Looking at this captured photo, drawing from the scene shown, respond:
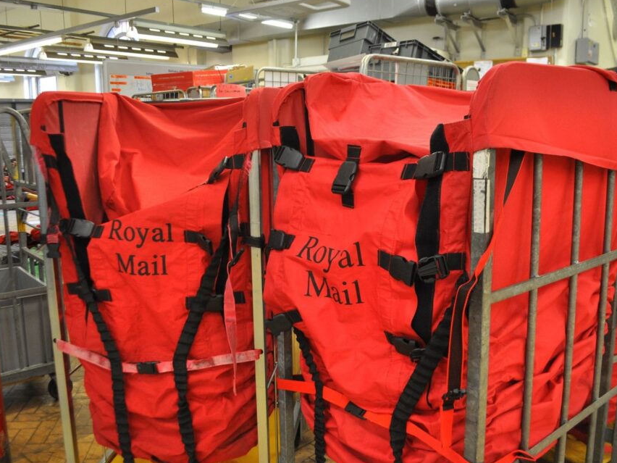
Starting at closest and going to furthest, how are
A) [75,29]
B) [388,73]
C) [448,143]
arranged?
[448,143] < [388,73] < [75,29]

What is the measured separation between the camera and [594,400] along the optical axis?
2004mm

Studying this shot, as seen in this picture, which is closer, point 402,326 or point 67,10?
point 402,326

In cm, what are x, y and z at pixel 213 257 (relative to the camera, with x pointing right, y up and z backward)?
(-35, -10, -204)

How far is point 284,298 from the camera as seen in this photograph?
1819 mm

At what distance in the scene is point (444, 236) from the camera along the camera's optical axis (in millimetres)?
1500

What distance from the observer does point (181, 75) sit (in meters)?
5.59

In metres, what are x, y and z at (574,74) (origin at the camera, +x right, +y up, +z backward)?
(0.76, 0.45, -1.59)

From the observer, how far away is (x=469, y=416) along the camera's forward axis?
1497mm

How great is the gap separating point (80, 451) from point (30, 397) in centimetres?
98

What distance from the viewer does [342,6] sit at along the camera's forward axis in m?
7.68

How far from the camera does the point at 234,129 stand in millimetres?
2127

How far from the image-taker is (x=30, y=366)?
11.4 feet

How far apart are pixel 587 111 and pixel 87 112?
5.82ft

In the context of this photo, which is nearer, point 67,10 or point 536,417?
point 536,417

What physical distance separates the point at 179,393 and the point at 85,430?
1.56 m

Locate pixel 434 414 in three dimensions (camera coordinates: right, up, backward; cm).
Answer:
(36, -52, -159)

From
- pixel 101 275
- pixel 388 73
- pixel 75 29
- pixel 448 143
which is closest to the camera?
pixel 448 143

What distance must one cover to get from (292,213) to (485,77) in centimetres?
74

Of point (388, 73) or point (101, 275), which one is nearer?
point (101, 275)

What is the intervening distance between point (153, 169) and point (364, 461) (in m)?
1.37

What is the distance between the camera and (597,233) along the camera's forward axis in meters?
1.92

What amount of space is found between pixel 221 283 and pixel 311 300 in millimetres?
466
